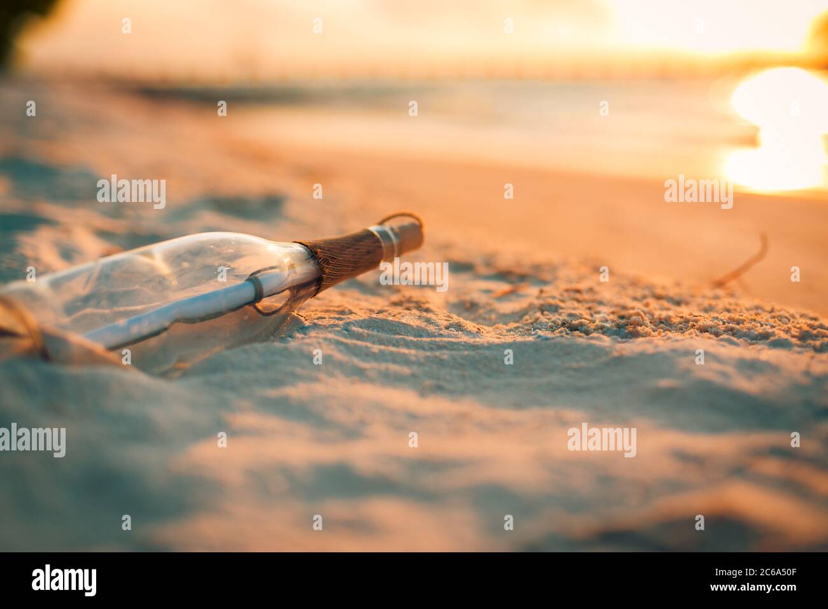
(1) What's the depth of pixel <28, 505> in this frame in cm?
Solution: 25.0 centimetres
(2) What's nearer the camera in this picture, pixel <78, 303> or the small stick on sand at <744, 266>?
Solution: pixel <78, 303>
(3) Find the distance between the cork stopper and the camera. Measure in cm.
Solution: 36.3 centimetres
